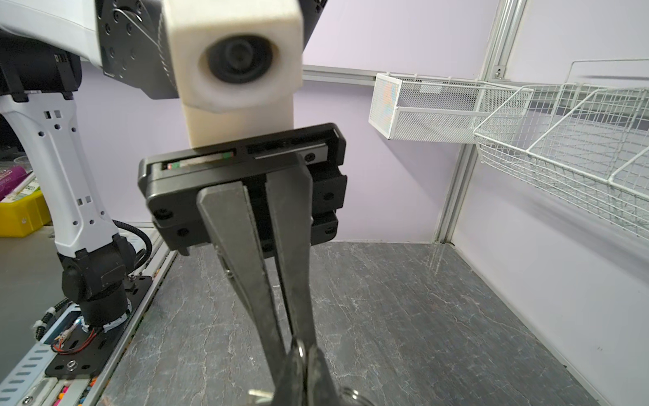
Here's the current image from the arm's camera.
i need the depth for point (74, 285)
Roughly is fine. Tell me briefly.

About 14 in from the camera.

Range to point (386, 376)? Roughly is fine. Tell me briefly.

Roughly 17 in from the viewpoint.

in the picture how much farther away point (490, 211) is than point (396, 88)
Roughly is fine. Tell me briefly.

It's 6 in deeper.

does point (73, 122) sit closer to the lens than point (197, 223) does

nope

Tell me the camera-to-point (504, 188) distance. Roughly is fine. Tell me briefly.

26 in.

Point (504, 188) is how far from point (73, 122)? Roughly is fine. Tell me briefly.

Around 31 in.

